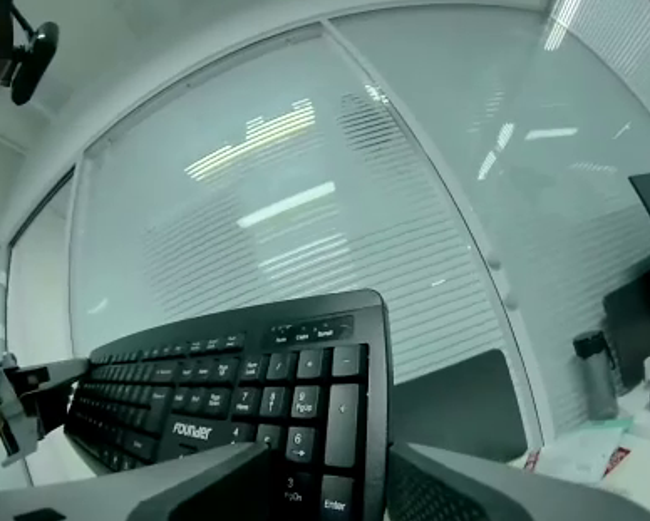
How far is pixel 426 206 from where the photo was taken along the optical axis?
0.558m

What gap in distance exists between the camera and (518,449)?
1.051ft

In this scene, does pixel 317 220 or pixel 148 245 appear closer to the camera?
pixel 317 220

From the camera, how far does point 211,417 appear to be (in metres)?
0.105

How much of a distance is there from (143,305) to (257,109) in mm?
690

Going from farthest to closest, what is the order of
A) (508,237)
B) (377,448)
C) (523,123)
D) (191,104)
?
(191,104) > (523,123) > (508,237) > (377,448)

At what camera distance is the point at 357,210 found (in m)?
0.585

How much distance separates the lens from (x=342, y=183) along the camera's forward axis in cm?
62.0

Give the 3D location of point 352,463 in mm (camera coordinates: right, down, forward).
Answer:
(11, 80, 79)

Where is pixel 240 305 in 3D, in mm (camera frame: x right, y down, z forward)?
(-194, 99, 557)

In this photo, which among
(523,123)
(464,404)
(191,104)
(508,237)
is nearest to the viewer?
(464,404)

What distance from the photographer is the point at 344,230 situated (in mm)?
573

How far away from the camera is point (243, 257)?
598mm

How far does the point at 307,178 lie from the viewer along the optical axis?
0.645 meters

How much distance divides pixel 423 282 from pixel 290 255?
0.966 feet

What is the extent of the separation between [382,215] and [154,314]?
0.627 metres

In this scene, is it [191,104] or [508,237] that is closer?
[508,237]

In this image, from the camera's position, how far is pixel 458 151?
591mm

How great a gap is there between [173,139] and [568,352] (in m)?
1.314

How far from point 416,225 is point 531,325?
1.080 feet

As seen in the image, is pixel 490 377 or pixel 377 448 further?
pixel 490 377

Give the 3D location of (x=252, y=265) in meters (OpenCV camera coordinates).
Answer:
(-0.170, 0.009, 0.586)

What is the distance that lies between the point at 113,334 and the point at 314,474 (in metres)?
0.822
